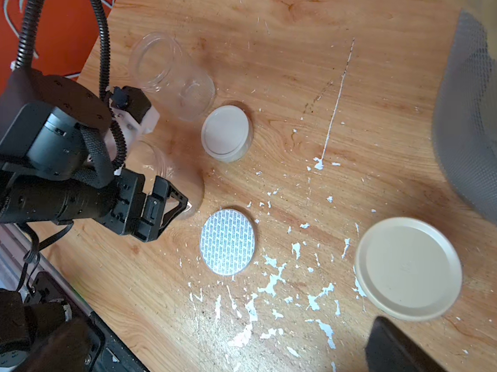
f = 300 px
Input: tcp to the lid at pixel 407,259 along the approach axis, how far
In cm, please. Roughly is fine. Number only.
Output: 14
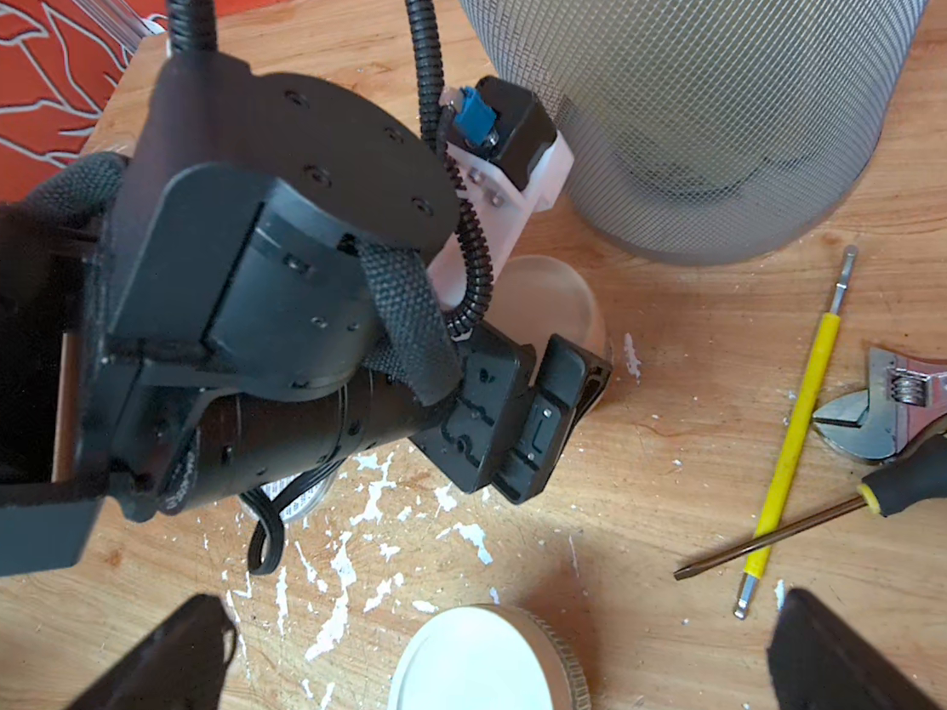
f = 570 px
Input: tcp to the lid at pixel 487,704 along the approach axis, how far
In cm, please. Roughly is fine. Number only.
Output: 8
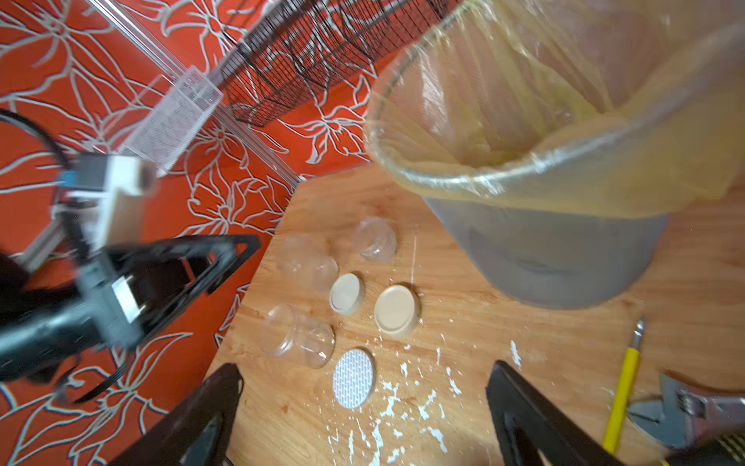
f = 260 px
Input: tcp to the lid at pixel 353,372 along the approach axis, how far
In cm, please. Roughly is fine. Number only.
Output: 23
